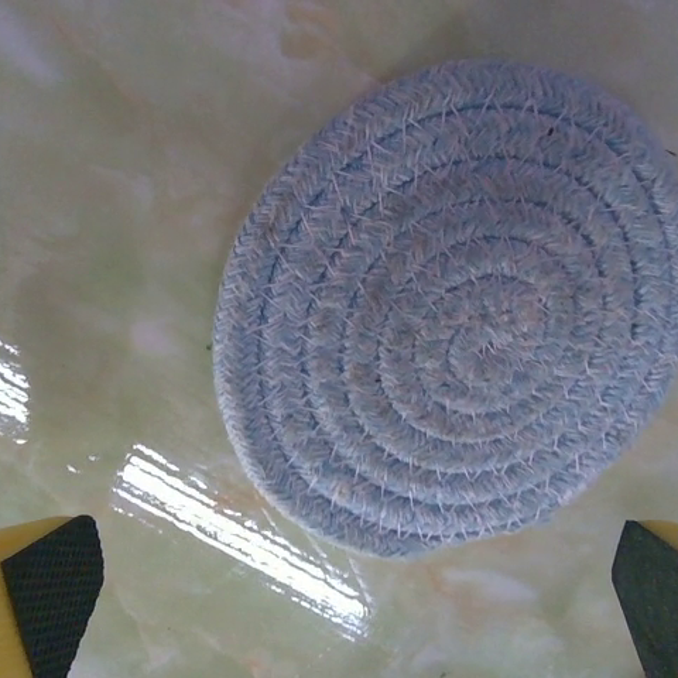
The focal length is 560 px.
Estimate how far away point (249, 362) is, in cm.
10.7
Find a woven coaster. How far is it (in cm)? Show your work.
Pixel: (456, 307)
Edge pixels: (266, 495), (640, 122)
Size in the image = √((640 − 266)² + (495 − 122)²) = 528 px
Actual size ≈ 10.6 cm
Depth = focal length × actual size / size in the image = 560 × 10.6 / 528 = 11.2 cm
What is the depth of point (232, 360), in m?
0.11
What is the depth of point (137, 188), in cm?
9.8
